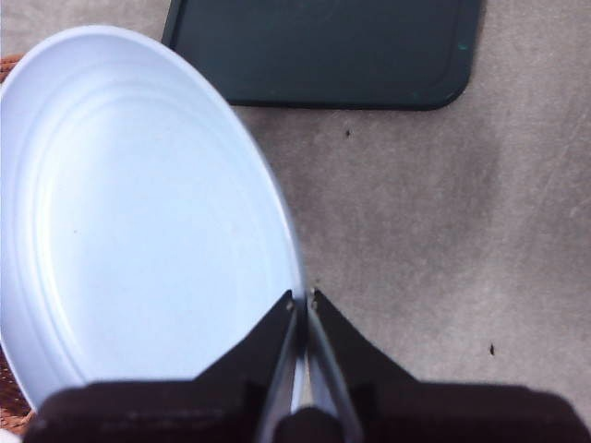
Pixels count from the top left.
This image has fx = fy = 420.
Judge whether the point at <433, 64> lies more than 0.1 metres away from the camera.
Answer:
Yes.
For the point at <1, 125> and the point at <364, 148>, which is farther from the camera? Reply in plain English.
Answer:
Of the point at <1, 125> and the point at <364, 148>, the one sitting further away is the point at <364, 148>.
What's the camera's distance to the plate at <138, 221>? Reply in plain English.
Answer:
Along the camera's viewing axis, the plate at <138, 221> is 0.196 metres out.
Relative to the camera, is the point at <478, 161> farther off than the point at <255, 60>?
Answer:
No.
